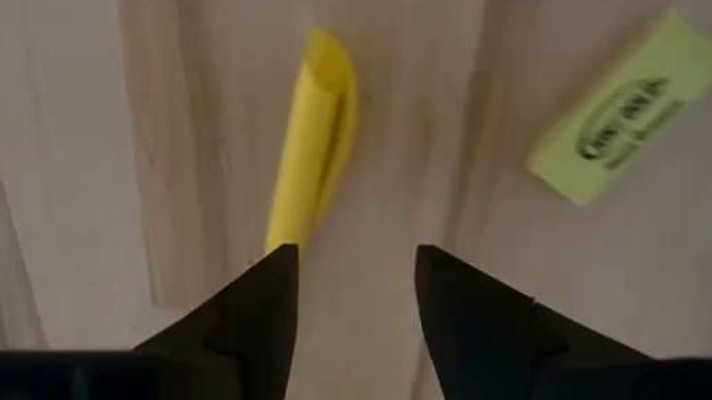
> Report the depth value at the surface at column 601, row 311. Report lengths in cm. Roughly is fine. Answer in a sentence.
The range from the camera to the surface at column 601, row 311 is 15 centimeters.
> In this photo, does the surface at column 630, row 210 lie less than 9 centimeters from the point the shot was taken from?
No
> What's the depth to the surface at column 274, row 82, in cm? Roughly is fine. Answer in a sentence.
The surface at column 274, row 82 has a depth from the camera of 12 centimeters.
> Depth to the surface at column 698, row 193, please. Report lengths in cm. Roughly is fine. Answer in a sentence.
Seen from the camera, the surface at column 698, row 193 lies at a depth of 14 centimeters.
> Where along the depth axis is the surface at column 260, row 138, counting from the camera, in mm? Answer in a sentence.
Along the camera's viewing axis, the surface at column 260, row 138 is 126 millimeters out.
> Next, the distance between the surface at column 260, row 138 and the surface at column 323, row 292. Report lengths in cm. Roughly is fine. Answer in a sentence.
The vector from the surface at column 260, row 138 to the surface at column 323, row 292 has a length of 5 centimeters.
